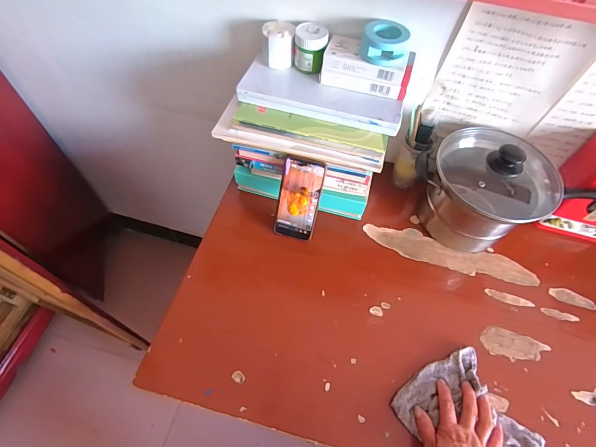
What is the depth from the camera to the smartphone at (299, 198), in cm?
62.9
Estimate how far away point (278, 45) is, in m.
0.57
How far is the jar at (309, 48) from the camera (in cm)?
58.6
